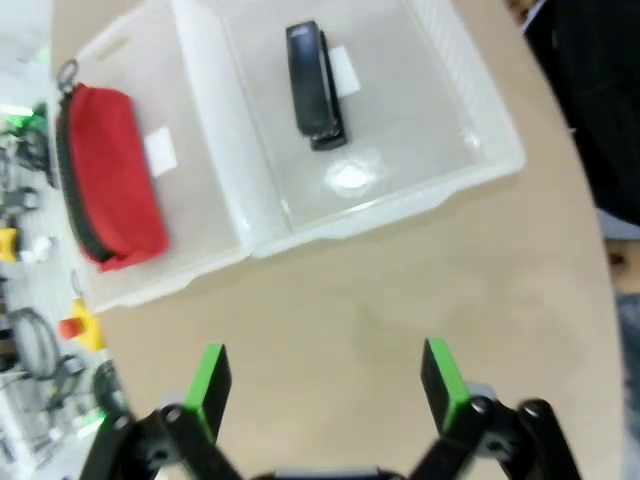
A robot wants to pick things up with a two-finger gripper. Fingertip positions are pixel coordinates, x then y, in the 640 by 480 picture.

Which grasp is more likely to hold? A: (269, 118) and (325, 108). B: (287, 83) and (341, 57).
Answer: B

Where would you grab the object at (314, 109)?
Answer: [[288, 90], [343, 75]]

